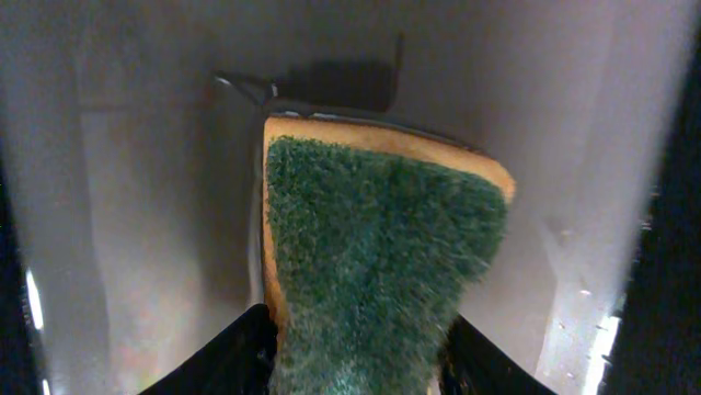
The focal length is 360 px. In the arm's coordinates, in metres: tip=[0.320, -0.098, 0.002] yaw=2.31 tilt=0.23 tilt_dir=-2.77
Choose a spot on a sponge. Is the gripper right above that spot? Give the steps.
Sponge: at (372, 252)
Spot straight below the gripper: (349, 324)
Error right in the picture ≈ 0.004 m
Error up in the picture ≈ 0.026 m
Picture right, in the arm's axes = (cos(yaw), sin(yaw)) = (cos(2.31), sin(2.31)) = (-0.674, 0.739)
Picture up, in the arm's axes = (-sin(yaw), cos(yaw)) = (-0.739, -0.674)
Move = error right × picture right + error up × picture up = 0.004 × (-0.674, 0.739) + 0.026 × (-0.739, -0.674) = (-0.022, -0.015) m
New position = tip + move = (0.320, -0.098) + (-0.022, -0.015) = (0.298, -0.113) m
Length of the move = √((-0.022)² + (-0.015)²) = 0.027 m
Lined up (within 0.02 m)? 0.027 ≥ 0.02, so no
